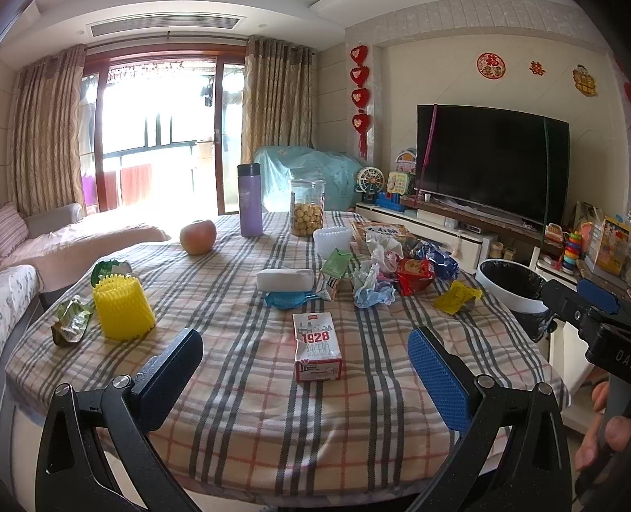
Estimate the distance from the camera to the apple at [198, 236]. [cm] 52.0 cm.
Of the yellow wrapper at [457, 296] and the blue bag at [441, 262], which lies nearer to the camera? The yellow wrapper.
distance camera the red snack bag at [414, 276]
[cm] 38.2 cm.
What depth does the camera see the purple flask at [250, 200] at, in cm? 62.2 cm.
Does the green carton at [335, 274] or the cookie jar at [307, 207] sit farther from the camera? The cookie jar.
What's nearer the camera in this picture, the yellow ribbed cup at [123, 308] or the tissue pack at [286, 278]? The yellow ribbed cup.
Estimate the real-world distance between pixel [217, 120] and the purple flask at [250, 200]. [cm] 230.5 cm.
